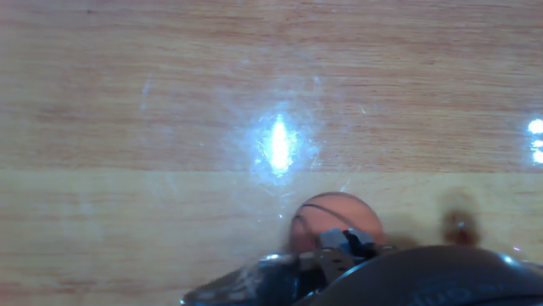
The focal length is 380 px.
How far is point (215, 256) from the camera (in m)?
0.279
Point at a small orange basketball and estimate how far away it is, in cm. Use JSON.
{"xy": [334, 209], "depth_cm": 27.3}
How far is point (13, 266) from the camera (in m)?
0.281
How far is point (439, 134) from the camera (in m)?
0.284
